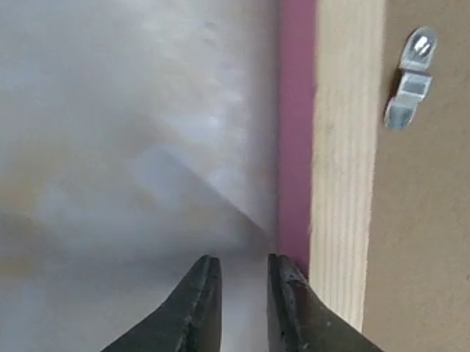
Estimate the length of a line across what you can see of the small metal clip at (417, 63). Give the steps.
Real span ~ 2.5 cm
Edges: (399, 128), (428, 28)
Span in the image = sqrt((428 - 399)**2 + (128 - 28)**2) = 104 px
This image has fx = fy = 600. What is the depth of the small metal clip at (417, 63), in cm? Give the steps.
Distance = focal length * real span / span in the image = 600 * 2.5 / 104 = 14.4 cm
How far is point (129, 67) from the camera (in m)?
0.13
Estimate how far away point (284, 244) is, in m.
0.15
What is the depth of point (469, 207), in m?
0.17
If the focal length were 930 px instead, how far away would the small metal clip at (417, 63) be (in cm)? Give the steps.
Distance = focal length * real span / span in the image = 930 * 2.5 / 104 = 22.4 cm
